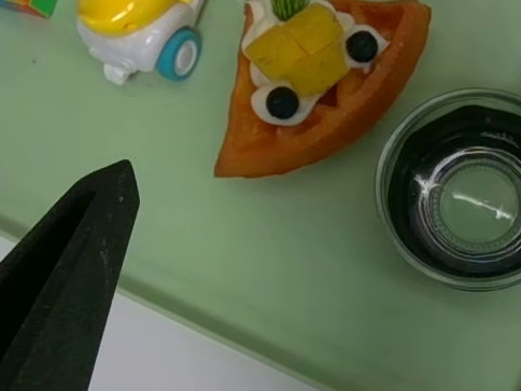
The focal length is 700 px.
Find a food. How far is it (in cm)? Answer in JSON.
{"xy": [329, 54], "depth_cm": 27.4}
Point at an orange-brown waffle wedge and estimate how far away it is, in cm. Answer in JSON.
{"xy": [267, 151], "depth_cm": 29.6}
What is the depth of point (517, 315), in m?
0.299
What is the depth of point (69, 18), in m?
0.364
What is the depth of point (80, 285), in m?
0.094
